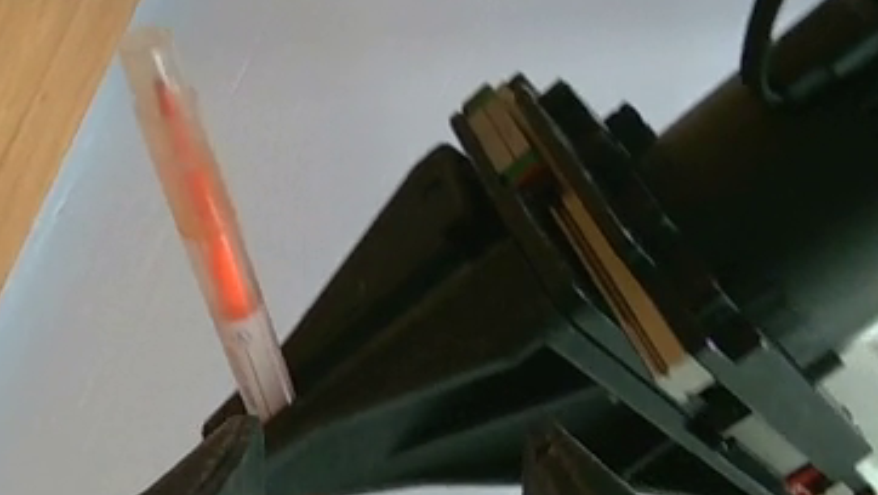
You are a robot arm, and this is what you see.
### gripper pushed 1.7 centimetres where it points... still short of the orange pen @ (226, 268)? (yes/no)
Yes

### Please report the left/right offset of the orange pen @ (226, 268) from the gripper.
Looks like 2.3 centimetres to the left.

